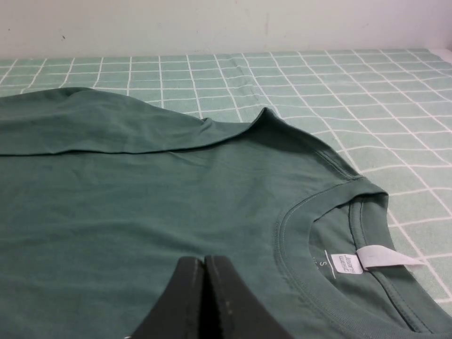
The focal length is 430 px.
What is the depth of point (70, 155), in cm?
45.6
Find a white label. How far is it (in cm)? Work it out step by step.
Position in the image: (347, 264)
Endpoints: (333, 262), (360, 264)
Size in pixels = √((360 − 333)² + (264 − 262)²) = 27 px
Real size ≈ 1.9 cm
Depth = focal length × real size ÷ size in pixels = 430 × 1.9 ÷ 27 = 30.3 cm
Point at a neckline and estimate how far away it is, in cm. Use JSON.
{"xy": [351, 319], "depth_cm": 27.8}
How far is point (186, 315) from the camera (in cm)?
8.4
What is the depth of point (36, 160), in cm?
44.3
